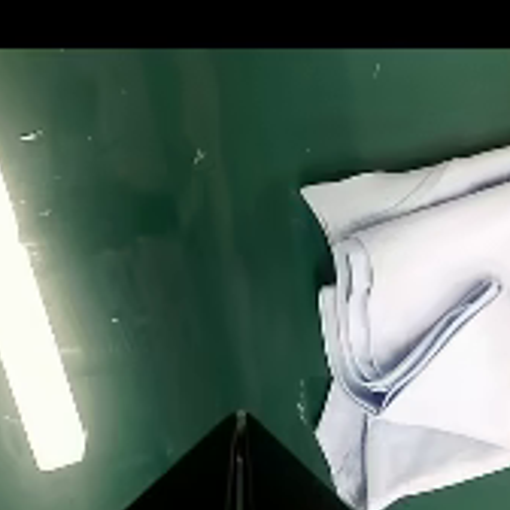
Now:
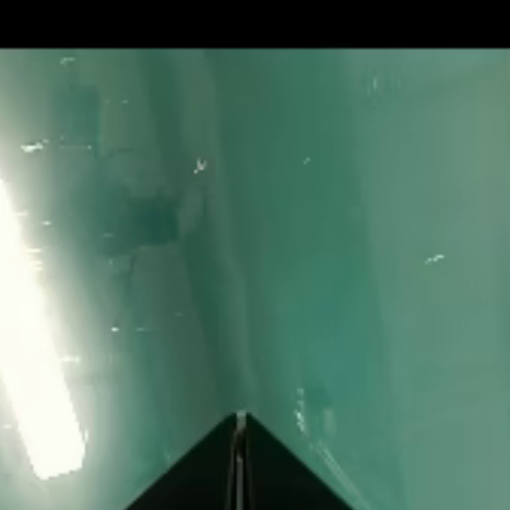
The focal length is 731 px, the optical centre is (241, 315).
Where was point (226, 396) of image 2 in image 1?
[228, 387]
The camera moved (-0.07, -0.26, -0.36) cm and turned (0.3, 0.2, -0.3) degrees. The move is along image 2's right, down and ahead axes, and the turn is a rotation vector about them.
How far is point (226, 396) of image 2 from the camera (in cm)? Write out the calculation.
In image 1: (228, 387)
Lens distortion: small
Without the rotation = (228, 387) rotated by (-0.3, -0.2, 0.3) degrees = (225, 391)
Shift in y = 391 - 396 = -5 px, too small to triangulate
Depth by eye: about 38.3 cm
